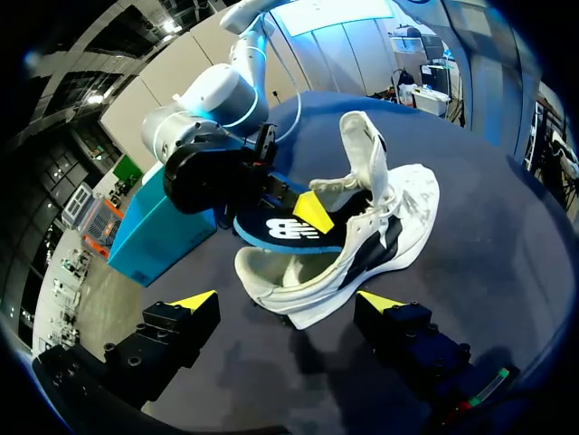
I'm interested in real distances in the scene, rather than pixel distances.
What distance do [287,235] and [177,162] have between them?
0.370 feet

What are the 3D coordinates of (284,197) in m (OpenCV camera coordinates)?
(-0.003, -0.023, 0.175)

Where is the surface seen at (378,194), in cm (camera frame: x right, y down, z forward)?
(7.8, -2.4, 15.1)

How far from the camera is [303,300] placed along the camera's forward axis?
17.1 centimetres

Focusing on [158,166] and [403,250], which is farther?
[158,166]

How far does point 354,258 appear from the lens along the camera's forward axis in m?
0.17

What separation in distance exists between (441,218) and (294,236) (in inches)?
9.05

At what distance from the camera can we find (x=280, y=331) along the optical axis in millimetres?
224

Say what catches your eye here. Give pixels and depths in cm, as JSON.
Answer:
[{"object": "shoe", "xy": [362, 246], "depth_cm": 16.5}]

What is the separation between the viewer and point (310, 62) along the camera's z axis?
1584 mm

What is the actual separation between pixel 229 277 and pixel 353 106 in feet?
2.06

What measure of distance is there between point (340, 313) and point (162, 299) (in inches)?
15.59

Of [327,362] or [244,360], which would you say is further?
[244,360]

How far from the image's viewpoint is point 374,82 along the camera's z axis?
6.460 feet

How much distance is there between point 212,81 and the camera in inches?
8.50

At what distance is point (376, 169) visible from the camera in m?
0.13

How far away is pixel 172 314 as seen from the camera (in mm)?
61

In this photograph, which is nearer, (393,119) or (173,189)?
(173,189)
